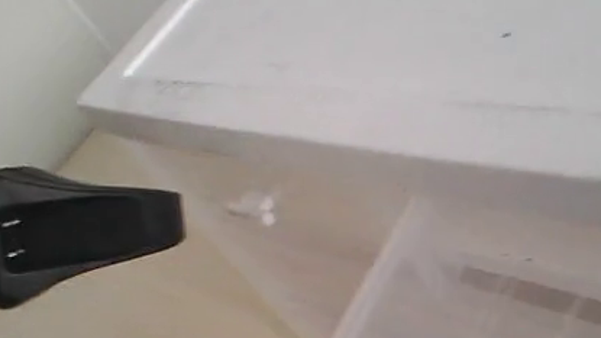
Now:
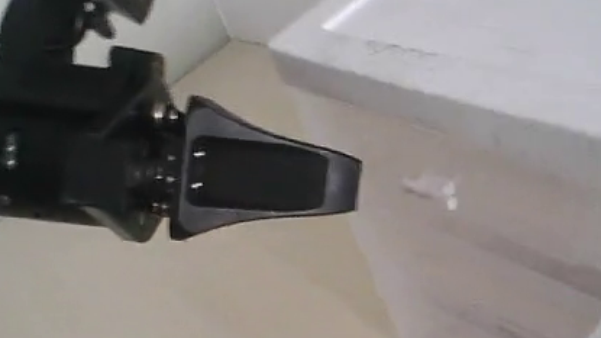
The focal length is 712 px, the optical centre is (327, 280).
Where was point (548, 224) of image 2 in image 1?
[351, 221]
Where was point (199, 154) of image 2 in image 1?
[10, 223]
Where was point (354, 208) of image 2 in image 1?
[182, 239]
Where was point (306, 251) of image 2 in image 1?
[223, 275]
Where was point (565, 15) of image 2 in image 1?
[316, 23]
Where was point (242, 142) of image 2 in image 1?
[51, 203]
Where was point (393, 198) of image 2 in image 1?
[236, 219]
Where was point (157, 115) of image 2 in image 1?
out of view
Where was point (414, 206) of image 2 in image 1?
[254, 224]
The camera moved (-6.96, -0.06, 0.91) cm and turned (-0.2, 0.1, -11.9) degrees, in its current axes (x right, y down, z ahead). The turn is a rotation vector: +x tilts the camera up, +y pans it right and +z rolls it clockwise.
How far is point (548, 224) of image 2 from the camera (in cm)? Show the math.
Same point in image 1: (351, 221)
Lens distortion: small
Without the rotation = (351, 221) rotated by (0.2, -0.1, 11.9) degrees = (362, 225)
Disparity in x = 362 - 548 = -186 px
Pixels from centre = 362 - 327 = 35 px
Depth = (focal length * move right - pixels from centre * move ahead) / disparity = (712 * (-6.96) - 35 * 0.91) / (-186) = (-4955.52 - 31.85) / (-186) = -4987.37 / (-186) = 26.8 cm
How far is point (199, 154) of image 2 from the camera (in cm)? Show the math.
Same point in image 1: (10, 223)
Lens distortion: small
Without the rotation = (10, 223) rotated by (0.2, -0.1, 11.9) degrees = (27, 156)
Disparity in x = 27 - 199 = -172 px
Pixels from centre = 27 - 327 = -300 px
Depth = (focal length * move right - pixels from centre * move ahead) / disparity = (712 * (-6.96) - (-300) * 0.91) / (-172) = (-4955.52 - (-273)) / (-172) = -4682.52 / (-172) = 27.2 cm
